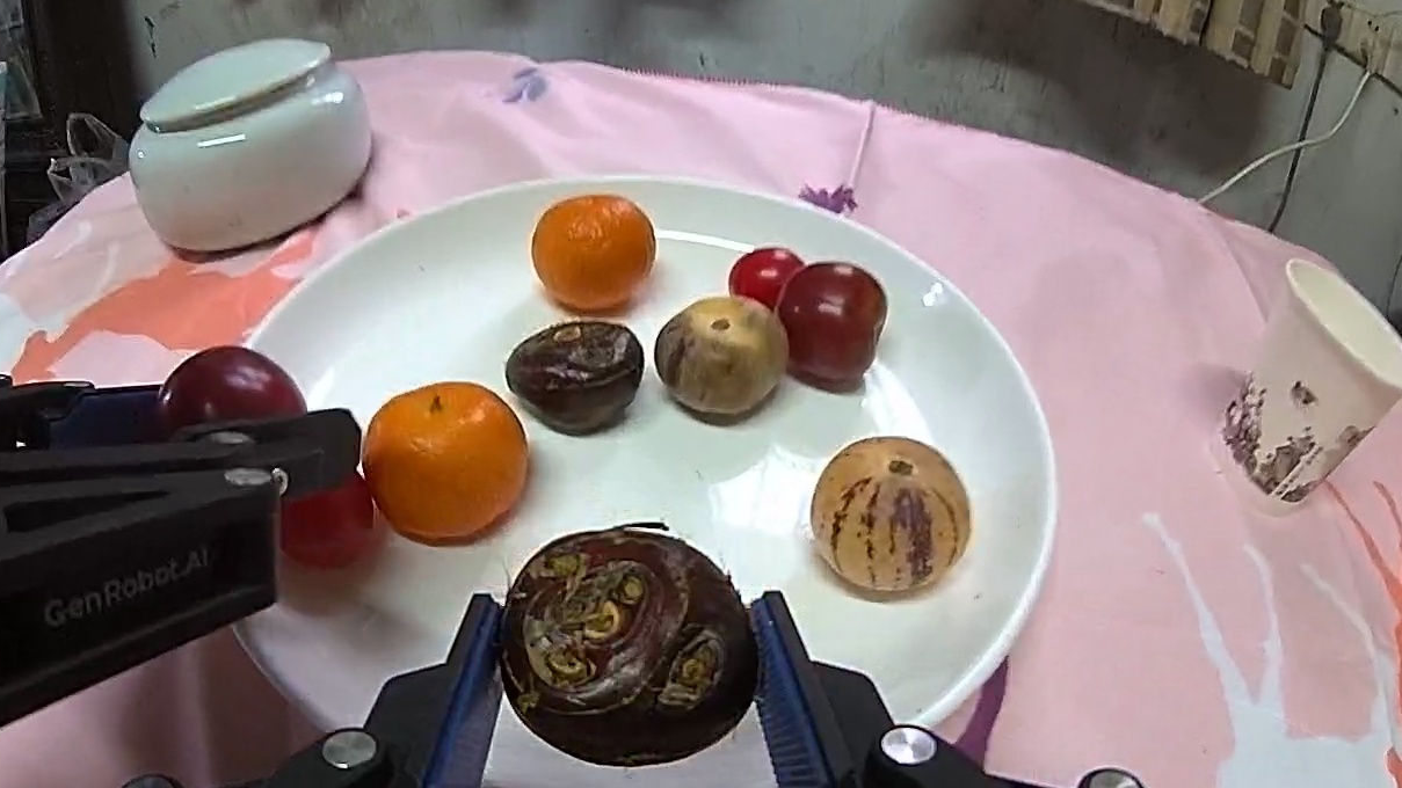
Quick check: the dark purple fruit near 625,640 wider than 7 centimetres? no
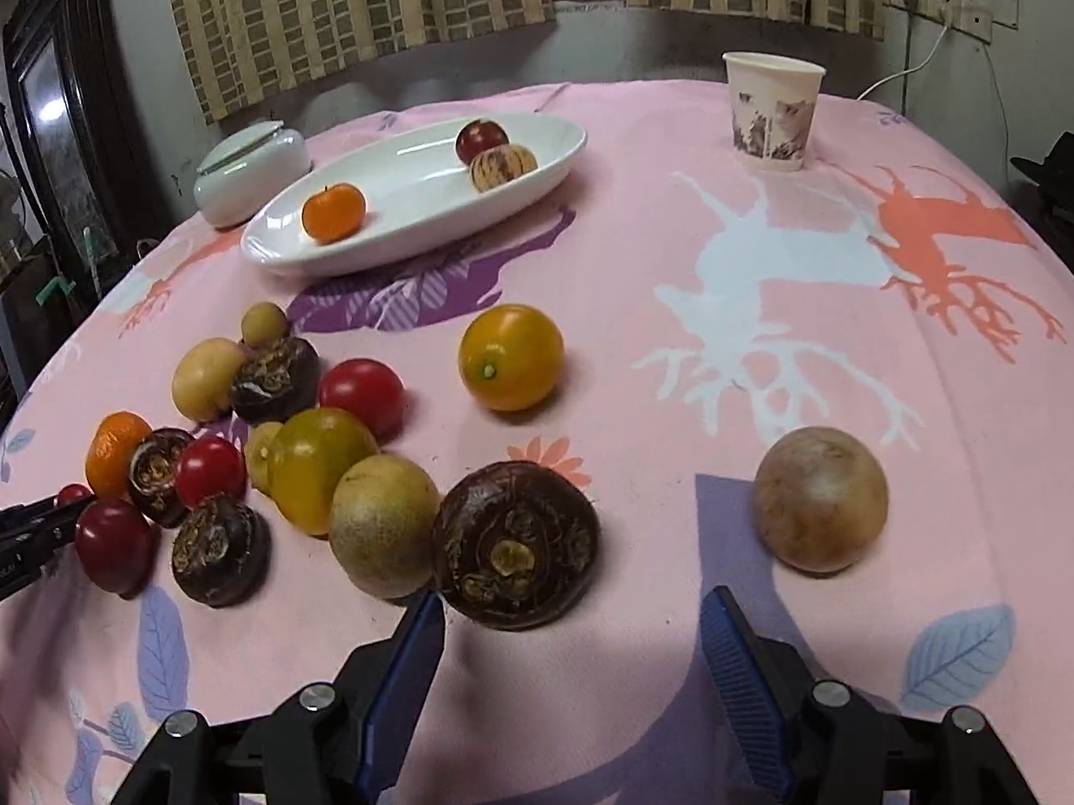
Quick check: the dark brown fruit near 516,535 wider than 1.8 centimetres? yes
